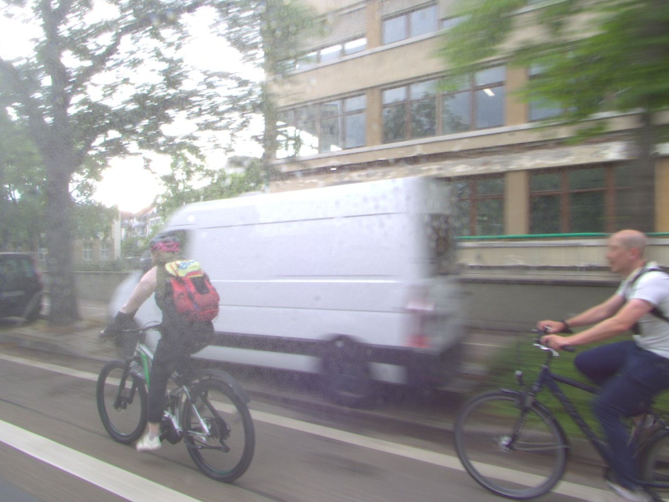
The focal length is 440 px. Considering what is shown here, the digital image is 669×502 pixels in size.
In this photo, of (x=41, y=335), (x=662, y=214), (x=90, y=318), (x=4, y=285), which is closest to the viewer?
(x=662, y=214)

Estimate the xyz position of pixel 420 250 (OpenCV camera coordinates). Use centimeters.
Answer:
(87, 0, 453)

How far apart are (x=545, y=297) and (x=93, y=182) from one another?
43.6 meters

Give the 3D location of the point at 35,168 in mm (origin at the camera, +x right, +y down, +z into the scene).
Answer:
(-7813, -2086, 11022)

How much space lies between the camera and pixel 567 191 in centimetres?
1660

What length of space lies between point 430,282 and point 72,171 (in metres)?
8.11

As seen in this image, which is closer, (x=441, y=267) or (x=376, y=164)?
(x=441, y=267)

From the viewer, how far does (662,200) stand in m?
4.39

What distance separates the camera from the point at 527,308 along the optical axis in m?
8.56

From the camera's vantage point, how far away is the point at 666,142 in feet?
14.4

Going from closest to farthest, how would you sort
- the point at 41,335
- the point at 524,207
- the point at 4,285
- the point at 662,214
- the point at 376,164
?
the point at 662,214 < the point at 41,335 < the point at 4,285 < the point at 524,207 < the point at 376,164

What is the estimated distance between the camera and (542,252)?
54.8 ft

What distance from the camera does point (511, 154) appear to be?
1739 cm

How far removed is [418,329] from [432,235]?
92 centimetres

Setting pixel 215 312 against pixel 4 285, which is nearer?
pixel 215 312

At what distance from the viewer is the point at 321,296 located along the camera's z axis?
16.5 feet

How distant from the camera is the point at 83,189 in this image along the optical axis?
135ft

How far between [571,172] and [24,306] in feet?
59.9

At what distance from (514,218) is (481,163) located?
8.00ft

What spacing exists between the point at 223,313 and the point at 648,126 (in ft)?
14.2

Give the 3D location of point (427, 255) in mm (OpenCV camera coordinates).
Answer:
(953, 48, 4634)

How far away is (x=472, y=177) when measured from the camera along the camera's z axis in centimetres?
1813

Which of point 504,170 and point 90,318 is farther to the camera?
point 504,170
